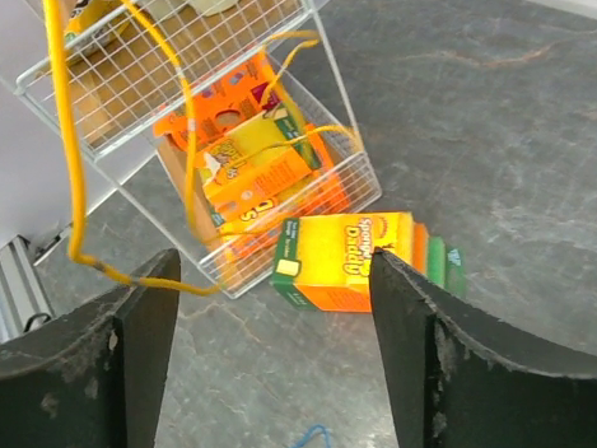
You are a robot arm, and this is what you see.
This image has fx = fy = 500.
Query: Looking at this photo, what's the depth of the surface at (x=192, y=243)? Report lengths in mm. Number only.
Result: 606
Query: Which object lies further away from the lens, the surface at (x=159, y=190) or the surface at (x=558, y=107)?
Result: surface at (x=159, y=190)
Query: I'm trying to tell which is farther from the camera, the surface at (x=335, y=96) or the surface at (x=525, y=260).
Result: surface at (x=335, y=96)
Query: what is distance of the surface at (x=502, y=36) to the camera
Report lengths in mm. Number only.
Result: 600
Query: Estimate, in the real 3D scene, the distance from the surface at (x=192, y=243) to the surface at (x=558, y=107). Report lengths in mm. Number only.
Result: 435
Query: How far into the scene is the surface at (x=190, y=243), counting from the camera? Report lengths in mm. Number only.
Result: 607
